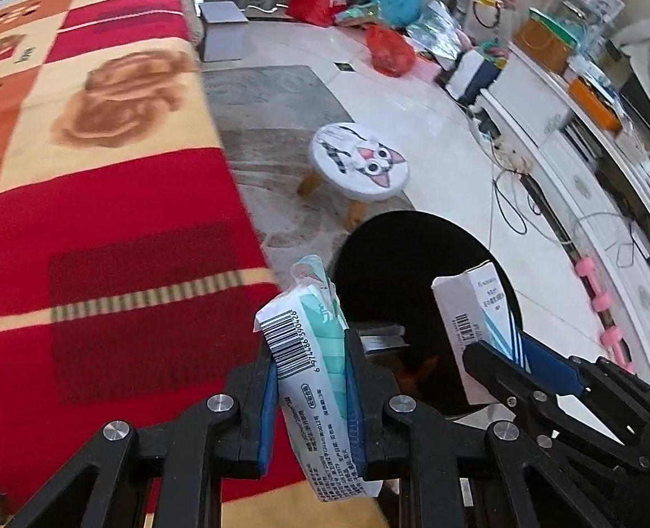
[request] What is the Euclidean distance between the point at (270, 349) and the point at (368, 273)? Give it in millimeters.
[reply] 281 mm
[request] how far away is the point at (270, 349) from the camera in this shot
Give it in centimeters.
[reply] 10.4 cm
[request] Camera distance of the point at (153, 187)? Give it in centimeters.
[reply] 24.5 cm
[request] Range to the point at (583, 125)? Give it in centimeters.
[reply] 105.6 cm
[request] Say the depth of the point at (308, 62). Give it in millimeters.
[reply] 1350 mm
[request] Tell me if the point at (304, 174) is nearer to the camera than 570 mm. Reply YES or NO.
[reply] NO
